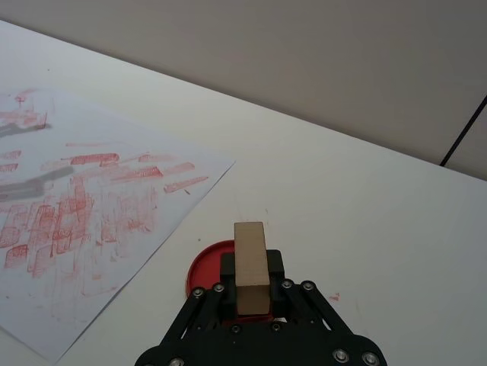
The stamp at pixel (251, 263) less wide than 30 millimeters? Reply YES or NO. YES
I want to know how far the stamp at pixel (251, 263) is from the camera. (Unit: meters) 0.155
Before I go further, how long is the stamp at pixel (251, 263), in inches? 1.9
